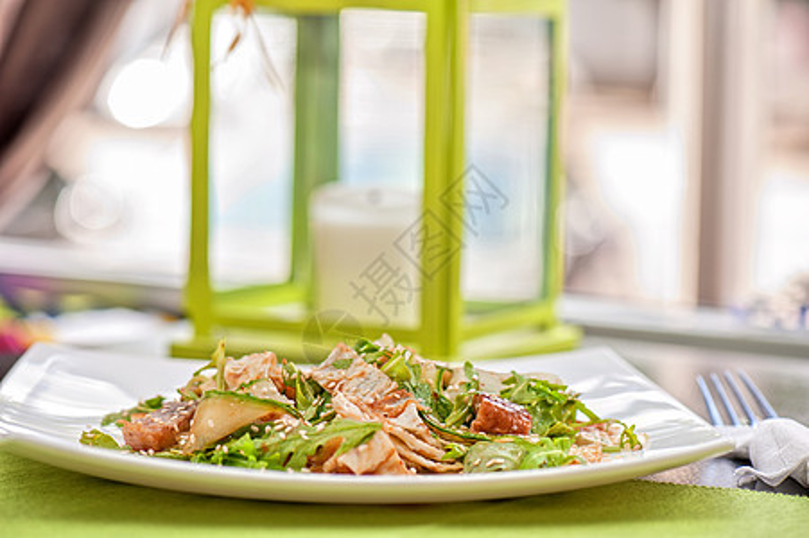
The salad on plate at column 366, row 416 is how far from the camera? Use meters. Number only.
0.645
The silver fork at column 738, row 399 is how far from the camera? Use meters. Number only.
0.803
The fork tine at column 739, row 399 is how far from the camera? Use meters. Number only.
0.798
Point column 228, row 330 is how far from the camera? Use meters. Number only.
0.973
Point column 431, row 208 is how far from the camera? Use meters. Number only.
0.897
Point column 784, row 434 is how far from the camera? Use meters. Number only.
0.688
